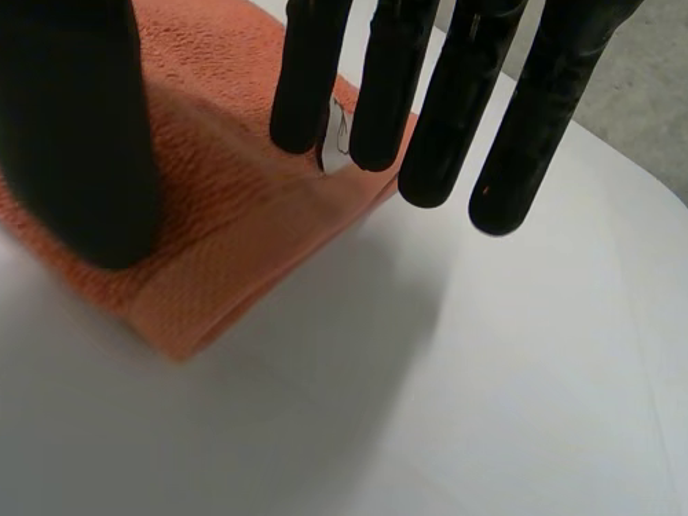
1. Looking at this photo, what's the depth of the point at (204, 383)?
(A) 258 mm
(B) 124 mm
B
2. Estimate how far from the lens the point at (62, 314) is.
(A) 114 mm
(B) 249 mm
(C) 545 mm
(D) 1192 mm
A
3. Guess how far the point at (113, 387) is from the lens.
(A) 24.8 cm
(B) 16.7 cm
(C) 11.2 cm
C
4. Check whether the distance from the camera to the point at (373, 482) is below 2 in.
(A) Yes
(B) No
B
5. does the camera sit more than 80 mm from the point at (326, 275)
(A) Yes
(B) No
A
